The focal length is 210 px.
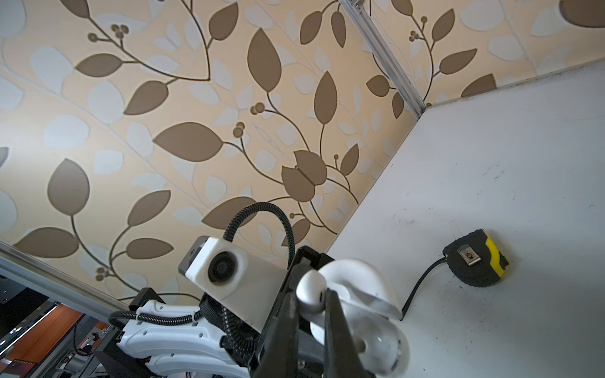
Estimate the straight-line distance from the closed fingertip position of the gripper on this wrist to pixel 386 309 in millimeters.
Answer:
37

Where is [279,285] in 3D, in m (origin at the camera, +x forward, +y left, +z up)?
(0.196, 0.028, -0.089)

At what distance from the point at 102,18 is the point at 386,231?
0.790m

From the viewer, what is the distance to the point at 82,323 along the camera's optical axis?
603mm

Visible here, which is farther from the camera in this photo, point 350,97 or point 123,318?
point 350,97

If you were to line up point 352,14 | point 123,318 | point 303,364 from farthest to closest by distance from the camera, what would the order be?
1. point 352,14
2. point 123,318
3. point 303,364

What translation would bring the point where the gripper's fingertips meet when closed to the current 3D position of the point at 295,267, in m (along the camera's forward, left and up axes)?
(0.089, 0.012, -0.018)

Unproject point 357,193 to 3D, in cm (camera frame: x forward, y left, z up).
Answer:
(75.5, -16.9, -3.3)

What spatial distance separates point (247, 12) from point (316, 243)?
667 millimetres

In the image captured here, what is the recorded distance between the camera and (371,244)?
53.4cm

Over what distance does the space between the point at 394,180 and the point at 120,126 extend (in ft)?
2.350

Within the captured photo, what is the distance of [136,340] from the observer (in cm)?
31.6

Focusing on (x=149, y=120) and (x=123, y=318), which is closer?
(x=123, y=318)

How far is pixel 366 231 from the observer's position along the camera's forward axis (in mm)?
572

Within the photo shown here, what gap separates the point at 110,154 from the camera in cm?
49.5

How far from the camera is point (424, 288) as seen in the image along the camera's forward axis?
37.4cm

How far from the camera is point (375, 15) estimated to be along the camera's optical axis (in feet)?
2.189

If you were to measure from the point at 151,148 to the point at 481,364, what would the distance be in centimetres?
72.1

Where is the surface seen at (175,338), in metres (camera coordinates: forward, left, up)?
(0.309, 0.196, -0.211)

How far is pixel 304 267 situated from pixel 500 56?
2.269 feet

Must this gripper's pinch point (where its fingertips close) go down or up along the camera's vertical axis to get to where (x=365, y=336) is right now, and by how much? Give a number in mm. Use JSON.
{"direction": "down", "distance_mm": 17}

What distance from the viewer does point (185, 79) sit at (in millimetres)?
537

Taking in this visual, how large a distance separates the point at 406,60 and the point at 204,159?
69.7cm

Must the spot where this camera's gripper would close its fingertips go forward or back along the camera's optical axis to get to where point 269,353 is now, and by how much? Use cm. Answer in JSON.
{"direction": "back", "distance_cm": 3.3}

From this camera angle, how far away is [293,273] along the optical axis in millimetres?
179

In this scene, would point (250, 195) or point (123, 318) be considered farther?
point (250, 195)

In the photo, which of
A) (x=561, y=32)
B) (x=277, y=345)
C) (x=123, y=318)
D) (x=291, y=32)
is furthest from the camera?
(x=291, y=32)
